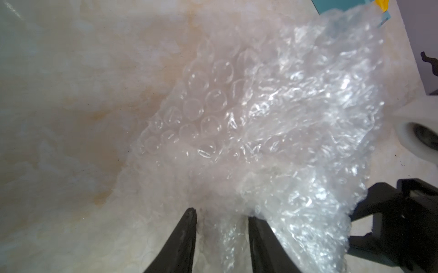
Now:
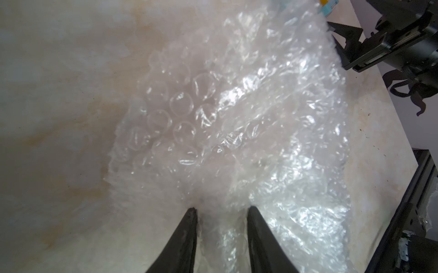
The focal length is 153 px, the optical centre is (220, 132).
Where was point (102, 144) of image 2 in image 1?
[148, 128]
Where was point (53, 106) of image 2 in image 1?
[114, 89]
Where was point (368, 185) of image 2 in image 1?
hidden
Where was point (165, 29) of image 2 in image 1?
[211, 31]
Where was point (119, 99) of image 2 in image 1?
[166, 91]
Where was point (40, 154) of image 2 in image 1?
[101, 128]
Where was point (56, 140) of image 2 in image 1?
[113, 118]
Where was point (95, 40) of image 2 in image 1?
[152, 36]
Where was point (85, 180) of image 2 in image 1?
[131, 157]
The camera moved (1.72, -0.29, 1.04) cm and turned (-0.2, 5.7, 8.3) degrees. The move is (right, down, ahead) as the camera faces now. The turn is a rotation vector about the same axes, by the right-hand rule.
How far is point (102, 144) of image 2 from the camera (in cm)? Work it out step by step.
In image 1: (148, 128)
Lens distortion: small
Corrected for the turn = (148, 128) rotated by (0.2, -5.7, -8.3) degrees = (129, 139)
Shift in x = 129 - 102 = 27 px
Pixels from centre = 129 - 220 = -91 px
Depth = (focal length * move right - pixels from centre * move ahead) / shift = (153 * 1.72 - (-91) * 1.04) / 27 = (263.16 - (-94.64)) / 27 = 357.8 / 27 = 13.3 cm
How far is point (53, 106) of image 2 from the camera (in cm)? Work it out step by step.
In image 1: (114, 89)
Lens distortion: small
Corrected for the turn = (114, 89) rotated by (0.2, -5.7, -8.3) degrees = (84, 103)
Shift in x = 84 - 53 = 31 px
Pixels from centre = 84 - 220 = -136 px
Depth = (focal length * move right - pixels from centre * move ahead) / shift = (153 * 1.72 - (-136) * 1.04) / 31 = (263.16 - (-141.44)) / 31 = 404.6 / 31 = 13.1 cm
